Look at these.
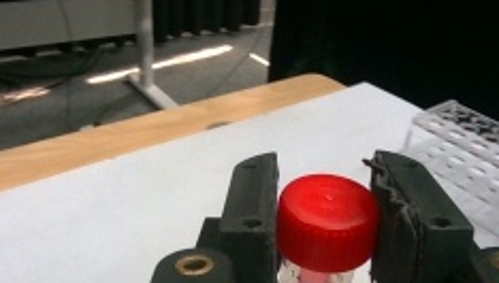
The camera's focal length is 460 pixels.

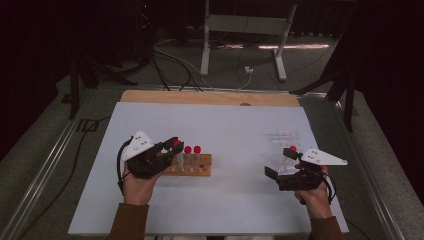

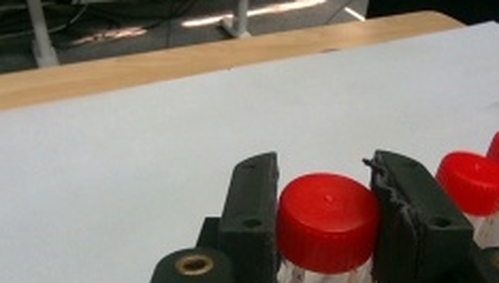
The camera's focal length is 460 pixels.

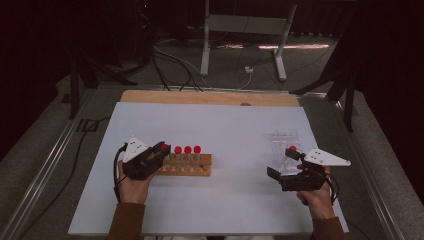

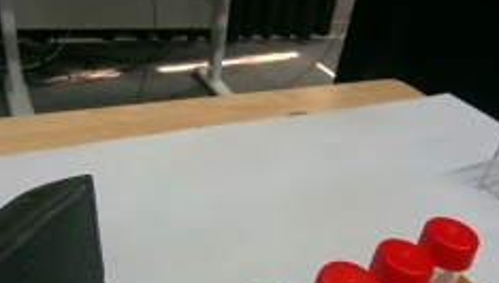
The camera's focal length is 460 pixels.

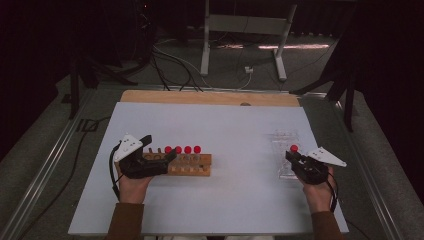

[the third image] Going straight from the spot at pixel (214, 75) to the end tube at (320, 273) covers 36.2 centimetres.
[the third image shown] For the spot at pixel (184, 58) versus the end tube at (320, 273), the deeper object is the spot at pixel (184, 58).
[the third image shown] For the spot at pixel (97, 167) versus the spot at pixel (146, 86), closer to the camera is the spot at pixel (97, 167).
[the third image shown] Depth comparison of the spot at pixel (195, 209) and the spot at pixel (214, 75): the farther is the spot at pixel (214, 75).
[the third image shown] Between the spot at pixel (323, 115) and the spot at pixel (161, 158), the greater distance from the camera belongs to the spot at pixel (323, 115).
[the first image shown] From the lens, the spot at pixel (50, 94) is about 189.0 centimetres away.
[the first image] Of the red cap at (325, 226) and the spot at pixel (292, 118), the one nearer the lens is the red cap at (325, 226).
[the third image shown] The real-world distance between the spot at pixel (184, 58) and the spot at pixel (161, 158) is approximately 19.5 centimetres.
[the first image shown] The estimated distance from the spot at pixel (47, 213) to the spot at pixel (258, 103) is 33.3 centimetres.
